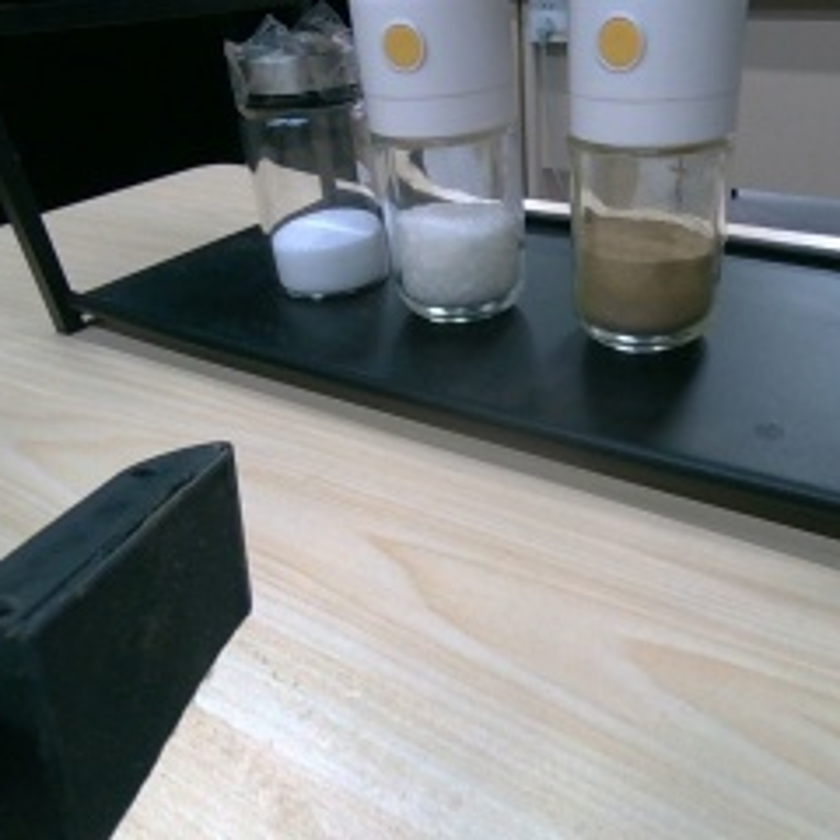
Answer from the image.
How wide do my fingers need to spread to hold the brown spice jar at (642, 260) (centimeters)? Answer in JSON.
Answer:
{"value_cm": 5.3}
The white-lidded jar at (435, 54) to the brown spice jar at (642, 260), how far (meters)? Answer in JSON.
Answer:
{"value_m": 0.104}
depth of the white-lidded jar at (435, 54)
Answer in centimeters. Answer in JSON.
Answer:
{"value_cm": 26.9}
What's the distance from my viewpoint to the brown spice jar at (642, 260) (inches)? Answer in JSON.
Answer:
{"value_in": 10.9}
